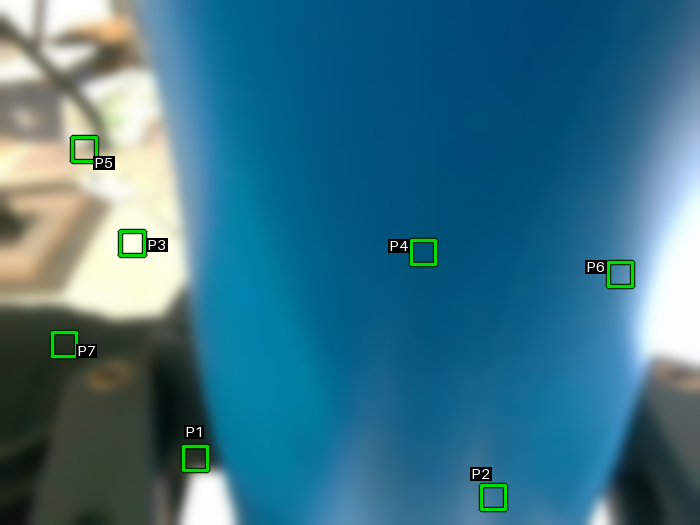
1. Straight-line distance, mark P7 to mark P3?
The 3D distance between mark P7 and mark P3 comes to 1355 mm.
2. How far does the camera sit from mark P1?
Looking through the camera, mark P1 is about 77 mm away.
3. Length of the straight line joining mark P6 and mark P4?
The vector from mark P6 to mark P4 has a length of 21 mm.
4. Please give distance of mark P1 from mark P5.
The 3D distance between mark P1 and mark P5 comes to 2700 mm.
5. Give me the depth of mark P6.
From the lens, mark P6 is about 49 mm away.
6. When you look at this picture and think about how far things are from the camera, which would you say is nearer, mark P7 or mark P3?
Between mark P7 and mark P3, the one closer to the camera is mark P7.
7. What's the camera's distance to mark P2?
The picture puts mark P2 at a depth of 62 mm.
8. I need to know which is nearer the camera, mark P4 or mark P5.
Between mark P4 and mark P5, the lens is nearest to mark P4.
